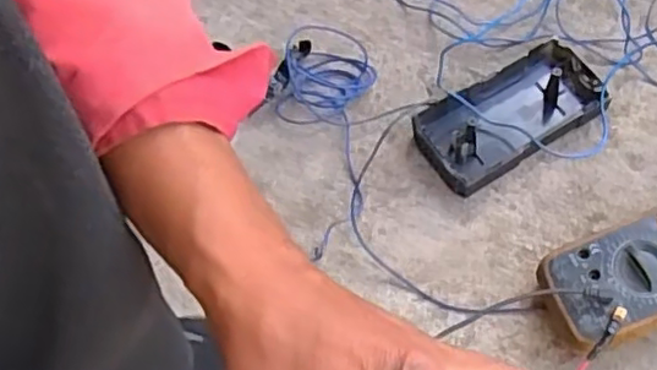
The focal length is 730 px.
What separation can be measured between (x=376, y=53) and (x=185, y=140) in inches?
16.78

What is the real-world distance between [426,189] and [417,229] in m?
0.041

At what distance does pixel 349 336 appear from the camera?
0.294m

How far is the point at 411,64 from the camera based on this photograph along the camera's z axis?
71.1 cm

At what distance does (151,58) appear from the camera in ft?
1.076

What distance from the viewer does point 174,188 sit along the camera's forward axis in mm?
318

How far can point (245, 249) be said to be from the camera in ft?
1.041

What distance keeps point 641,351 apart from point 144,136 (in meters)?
0.421

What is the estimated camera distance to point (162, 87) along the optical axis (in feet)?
1.060

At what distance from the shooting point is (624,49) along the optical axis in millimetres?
655

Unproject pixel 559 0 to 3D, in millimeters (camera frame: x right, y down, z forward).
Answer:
(238, -190, 719)

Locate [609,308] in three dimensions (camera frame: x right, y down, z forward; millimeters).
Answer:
(212, 94, 523)

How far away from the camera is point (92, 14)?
327mm

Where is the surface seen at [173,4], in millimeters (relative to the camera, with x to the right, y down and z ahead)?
(-70, -85, 366)

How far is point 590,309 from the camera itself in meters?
0.526
